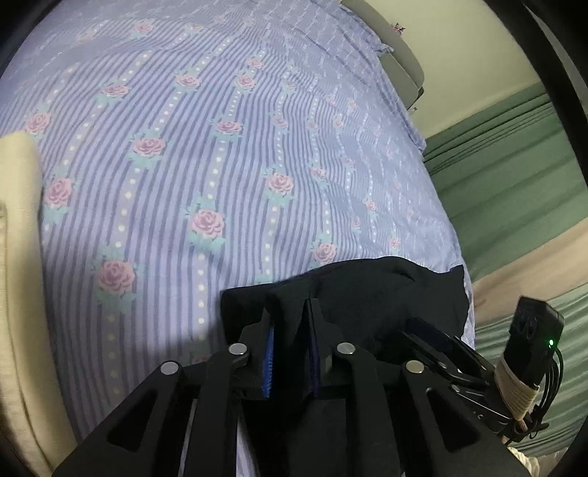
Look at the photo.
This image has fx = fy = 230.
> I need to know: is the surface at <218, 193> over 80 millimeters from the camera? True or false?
True
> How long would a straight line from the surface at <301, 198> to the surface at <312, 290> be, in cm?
8 centimeters
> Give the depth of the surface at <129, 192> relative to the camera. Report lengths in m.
0.10 meters.
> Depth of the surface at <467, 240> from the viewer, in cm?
About 134 centimeters.
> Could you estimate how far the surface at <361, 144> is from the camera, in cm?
That's 33 centimeters.
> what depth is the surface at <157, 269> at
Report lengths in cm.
Approximately 10 centimeters.
